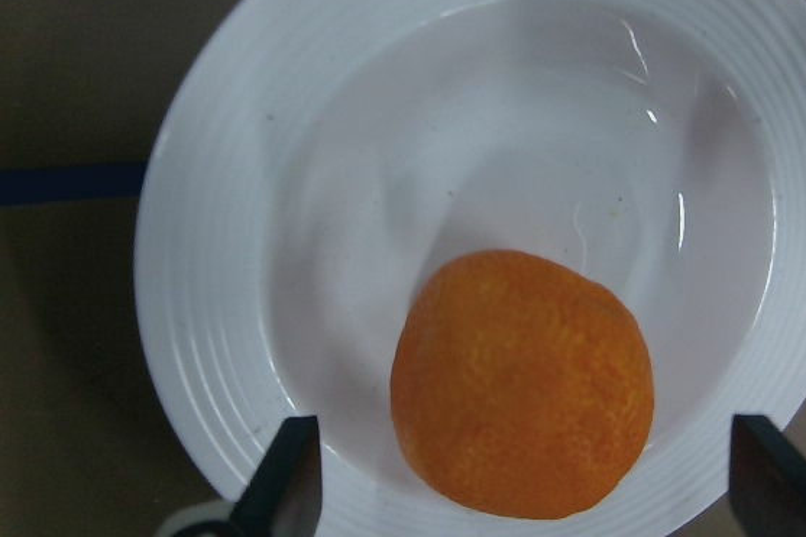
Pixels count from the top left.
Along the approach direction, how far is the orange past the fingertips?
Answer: 1.1cm
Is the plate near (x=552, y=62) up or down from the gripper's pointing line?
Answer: up
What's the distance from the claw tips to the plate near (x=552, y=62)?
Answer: 10.4cm
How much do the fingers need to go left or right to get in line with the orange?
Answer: right: 0.2cm
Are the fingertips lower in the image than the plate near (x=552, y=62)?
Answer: yes
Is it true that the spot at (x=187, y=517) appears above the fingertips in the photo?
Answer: no
